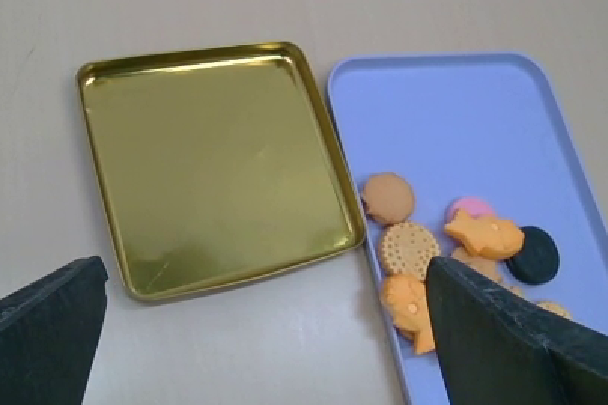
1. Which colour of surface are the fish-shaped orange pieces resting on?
The blue one
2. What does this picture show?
An empty gold tray sits beside a blue tray holding several cookie-like pieces, with dark gripper fingers at the bottom corners.
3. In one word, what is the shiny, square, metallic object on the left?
Tray
4. Quick one: is the gold tray seen at [209, 166] under 30 centimeters wide?
Yes
